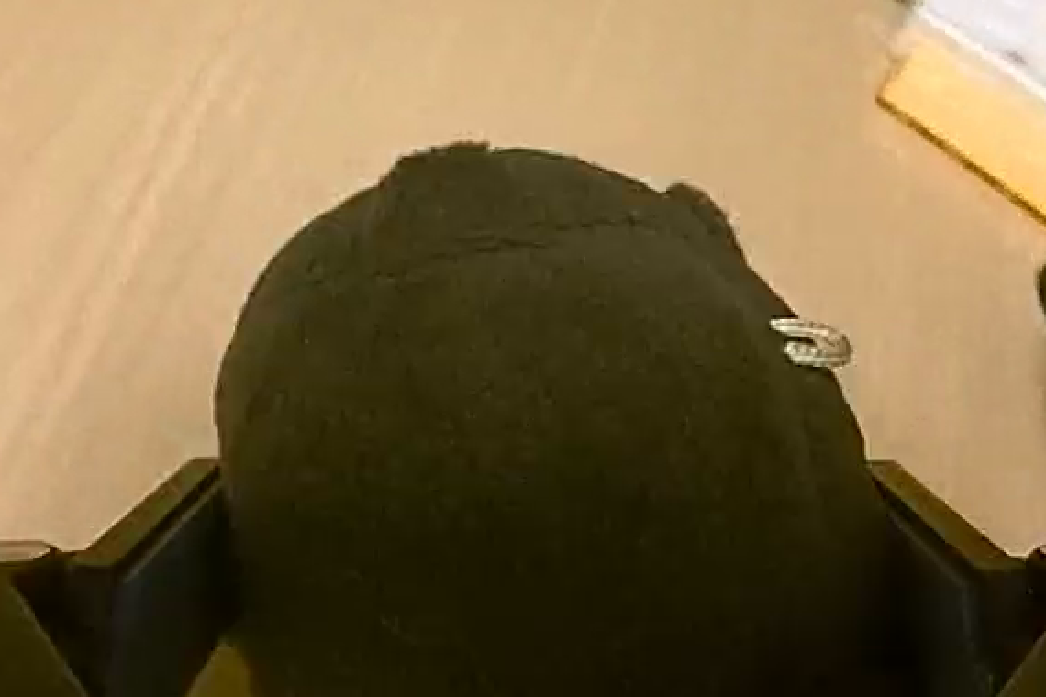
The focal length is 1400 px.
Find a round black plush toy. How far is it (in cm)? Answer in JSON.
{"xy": [558, 536], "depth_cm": 11.5}
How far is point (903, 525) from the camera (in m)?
0.127
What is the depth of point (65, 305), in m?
0.199
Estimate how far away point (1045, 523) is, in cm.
25.4
